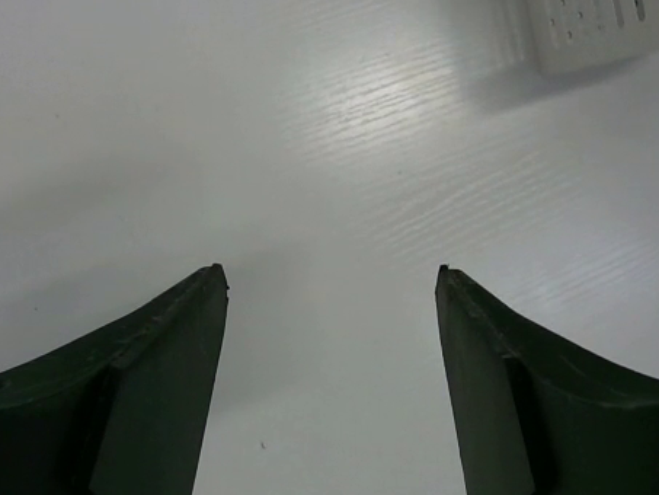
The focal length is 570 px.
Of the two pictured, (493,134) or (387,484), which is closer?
(493,134)

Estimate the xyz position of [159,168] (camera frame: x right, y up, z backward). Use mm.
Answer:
(-83, 39, -281)

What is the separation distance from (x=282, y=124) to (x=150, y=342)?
7.94 inches

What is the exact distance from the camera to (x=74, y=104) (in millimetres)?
271

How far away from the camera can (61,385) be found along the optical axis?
0.078 m

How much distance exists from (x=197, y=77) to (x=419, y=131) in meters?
0.116

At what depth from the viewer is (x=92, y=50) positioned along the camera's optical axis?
0.880ft

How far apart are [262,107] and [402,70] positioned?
0.074 m

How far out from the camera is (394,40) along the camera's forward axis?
28.6 cm

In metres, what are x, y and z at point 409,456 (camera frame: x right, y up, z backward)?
(0.045, -0.116, -0.322)

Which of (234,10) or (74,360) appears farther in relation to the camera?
(234,10)

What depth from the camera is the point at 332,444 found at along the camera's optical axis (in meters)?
0.315

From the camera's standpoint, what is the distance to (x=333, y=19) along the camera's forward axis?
0.280m

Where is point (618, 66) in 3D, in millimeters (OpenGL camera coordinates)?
(161, 101, -303)

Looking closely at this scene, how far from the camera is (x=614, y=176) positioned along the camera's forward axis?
0.313 m

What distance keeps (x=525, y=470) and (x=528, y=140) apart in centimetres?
25.6

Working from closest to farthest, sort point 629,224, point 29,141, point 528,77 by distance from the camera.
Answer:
point 29,141 → point 528,77 → point 629,224

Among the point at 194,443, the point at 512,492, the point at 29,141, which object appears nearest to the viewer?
the point at 512,492

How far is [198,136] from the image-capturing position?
281 mm

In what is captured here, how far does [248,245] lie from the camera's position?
0.292 meters

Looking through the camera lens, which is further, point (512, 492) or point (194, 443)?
point (194, 443)

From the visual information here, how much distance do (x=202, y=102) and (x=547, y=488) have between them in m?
0.248

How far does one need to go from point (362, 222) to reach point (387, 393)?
95 mm
